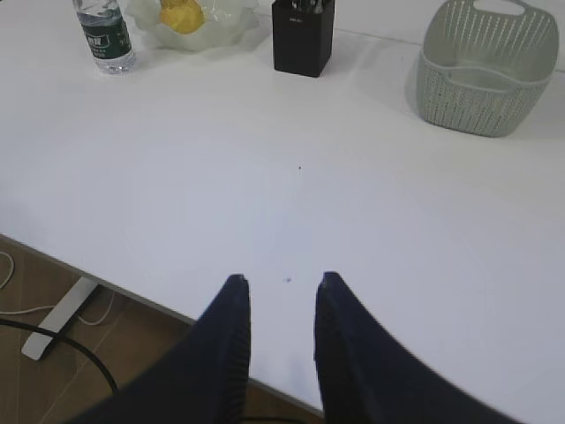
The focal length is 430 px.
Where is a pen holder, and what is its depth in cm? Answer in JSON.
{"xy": [303, 34], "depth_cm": 61.9}
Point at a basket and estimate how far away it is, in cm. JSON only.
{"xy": [462, 79], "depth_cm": 50.4}
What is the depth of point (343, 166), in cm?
52.9
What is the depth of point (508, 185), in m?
0.50
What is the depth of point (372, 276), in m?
0.42
